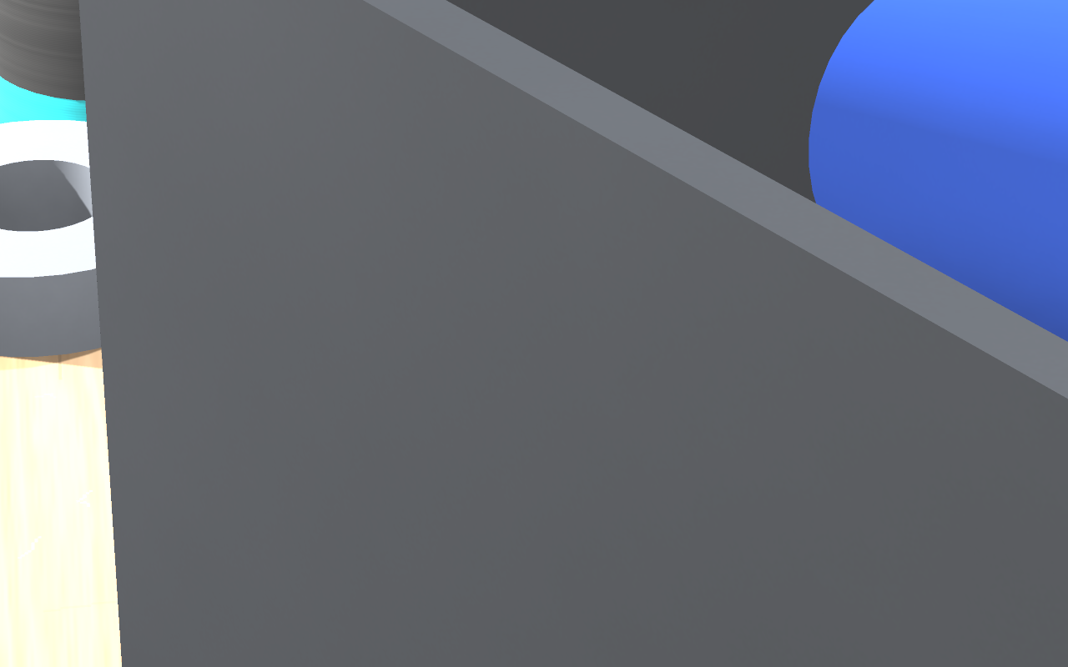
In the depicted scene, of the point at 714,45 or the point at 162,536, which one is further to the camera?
the point at 714,45

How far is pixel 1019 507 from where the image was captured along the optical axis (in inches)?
12.65

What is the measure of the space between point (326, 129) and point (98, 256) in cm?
7.6

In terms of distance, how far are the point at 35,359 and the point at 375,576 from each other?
0.220m

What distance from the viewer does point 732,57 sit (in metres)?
0.532

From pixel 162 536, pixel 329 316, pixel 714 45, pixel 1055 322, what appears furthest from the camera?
pixel 714 45

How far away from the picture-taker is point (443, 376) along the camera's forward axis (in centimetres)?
40.2

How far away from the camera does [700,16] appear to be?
52.2cm

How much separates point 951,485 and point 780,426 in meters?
0.027

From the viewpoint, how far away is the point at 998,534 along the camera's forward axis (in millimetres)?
325

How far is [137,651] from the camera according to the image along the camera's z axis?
50.3cm

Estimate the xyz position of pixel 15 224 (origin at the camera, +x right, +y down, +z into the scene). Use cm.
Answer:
(-11.4, -2.4, 67.7)

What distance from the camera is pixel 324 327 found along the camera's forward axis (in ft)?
1.384

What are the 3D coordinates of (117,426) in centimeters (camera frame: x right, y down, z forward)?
(-6.5, 1.5, 48.2)

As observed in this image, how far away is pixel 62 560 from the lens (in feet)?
1.887

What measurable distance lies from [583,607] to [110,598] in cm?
19.2

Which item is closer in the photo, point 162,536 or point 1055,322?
point 1055,322

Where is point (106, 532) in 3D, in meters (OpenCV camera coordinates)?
(-0.081, 0.038, 0.583)

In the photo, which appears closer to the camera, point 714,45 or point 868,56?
point 868,56

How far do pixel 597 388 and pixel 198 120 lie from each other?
3.40 inches

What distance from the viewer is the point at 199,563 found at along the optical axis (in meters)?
0.475

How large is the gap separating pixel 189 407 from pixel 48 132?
23.4cm

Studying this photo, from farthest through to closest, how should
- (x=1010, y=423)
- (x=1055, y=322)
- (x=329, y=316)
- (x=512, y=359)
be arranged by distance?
(x=1055, y=322) > (x=329, y=316) > (x=512, y=359) > (x=1010, y=423)
